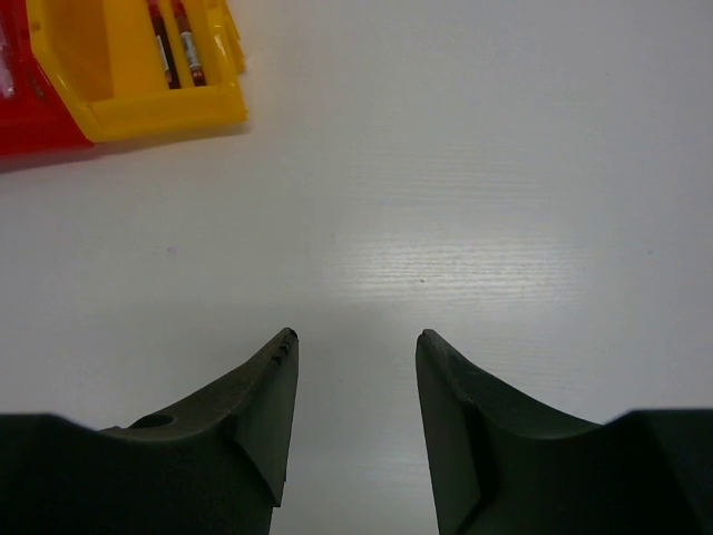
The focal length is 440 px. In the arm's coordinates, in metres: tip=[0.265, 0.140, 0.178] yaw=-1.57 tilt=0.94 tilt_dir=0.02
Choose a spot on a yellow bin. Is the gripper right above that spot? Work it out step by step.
Yellow bin: at (95, 47)
Going straight down, the gripper lands at: (366, 324)
Error right in the image ~ -0.199 m
Error up in the image ~ 0.209 m
Image right, in the arm's axes = (cos(yaw), sin(yaw)) = (cos(-1.57), sin(-1.57)) = (0.001, -1.000)
Image up, in the arm's axes = (-sin(yaw), cos(yaw)) = (1.000, 0.001)
Move = error right * image right + error up * image up = -0.199 * (0.001, -1.000) + 0.209 * (1.000, 0.001) = (0.209, 0.199) m
New position = tip + move = (0.265, 0.140) + (0.209, 0.199) = (0.474, 0.339) m
Length of the move = sqrt(0.209**2 + 0.199**2) = 0.289 m
Lined up (within 0.02 m)? 0.289 >= 0.02, so no
